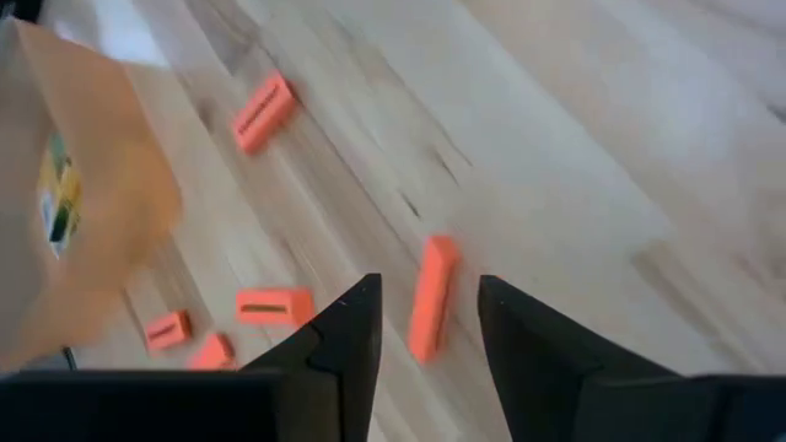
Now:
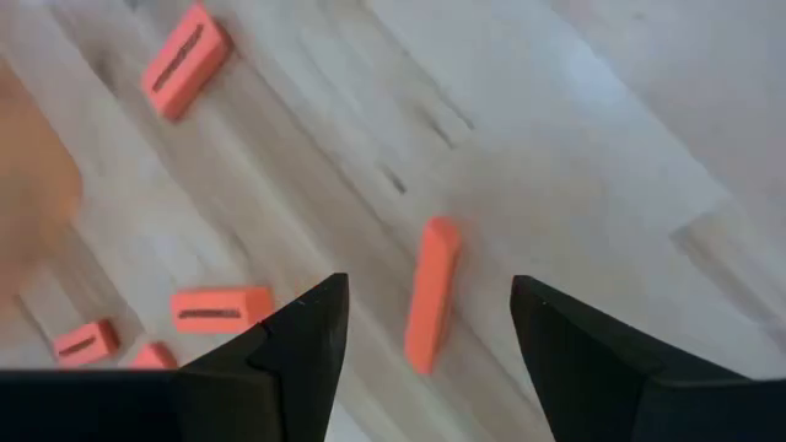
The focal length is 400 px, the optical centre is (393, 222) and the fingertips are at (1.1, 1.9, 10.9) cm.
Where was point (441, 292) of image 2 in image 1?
[439, 295]
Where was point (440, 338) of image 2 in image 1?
[439, 336]
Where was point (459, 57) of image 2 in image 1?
[464, 113]
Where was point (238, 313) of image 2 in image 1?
[285, 309]
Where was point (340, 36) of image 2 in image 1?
[376, 94]
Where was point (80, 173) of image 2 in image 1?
[181, 194]
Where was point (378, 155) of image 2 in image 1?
[400, 185]
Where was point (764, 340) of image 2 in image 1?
[707, 351]
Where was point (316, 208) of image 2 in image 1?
[350, 225]
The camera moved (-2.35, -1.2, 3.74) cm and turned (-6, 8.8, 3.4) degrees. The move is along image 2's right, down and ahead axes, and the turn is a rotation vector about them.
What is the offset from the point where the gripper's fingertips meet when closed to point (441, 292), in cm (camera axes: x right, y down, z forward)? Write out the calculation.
In image 1: (439, 295)
Lens distortion: small
With the camera's turn undone = (439, 295) rotated by (6, -8.8, -3.4) degrees = (380, 251)
Shift in x = 380 − 441 = -61 px
Pixels from centre = 380 − 393 = -13 px
Depth = (focal length × move right − pixels from centre × move ahead) ÷ shift = (400 × (-2.35) − (-13) × 3.74) ÷ (-61) = (-940 − (-48.62)) ÷ (-61) = -891.38 ÷ (-61) = 14.6 cm
Right of the camera = (x − centre x) × depth ÷ focal length = (441 − 393) × 14.6 ÷ 400 = 1.8 cm
Down from the camera = (y − centre y) × depth ÷ focal length = (292 − 222) × 14.6 ÷ 400 = 2.6 cm
From the fingertips = (right, down, depth) − fingertips = (1.8, 2.6, 14.6) − (1.1, 1.9, 10.9) = (0.7, 0.7, 3.7) cm
Would the fingertips close on that exact spot? no
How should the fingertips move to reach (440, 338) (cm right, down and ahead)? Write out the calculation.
In image 1: (439, 336)
Lens distortion: small
With the camera's turn undone = (439, 336) rotated by (6, -8.8, -3.4) degrees = (382, 290)
Shift in x = 382 − 440 = -58 px
Pixels from centre = 382 − 393 = -11 px
Depth = (focal length × move right − pixels from centre × move ahead) ÷ shift = (400 × (-2.35) − (-11) × 3.74) ÷ (-58) = (-940 − (-41.14)) ÷ (-58) = -898.86 ÷ (-58) = 15.5 cm
Right of the camera = (x − centre x) × depth ÷ focal length = (440 − 393) × 15.5 ÷ 400 = 1.8 cm
Down from the camera = (y − centre y) × depth ÷ focal length = (338 − 222) × 15.5 ÷ 400 = 4.5 cm
From the fingertips = (right, down, depth) − fingertips = (1.8, 4.5, 15.5) − (1.1, 1.9, 10.9) = (0.7, 2.6, 4.6) cm
Would the fingertips close on that exact spot? no
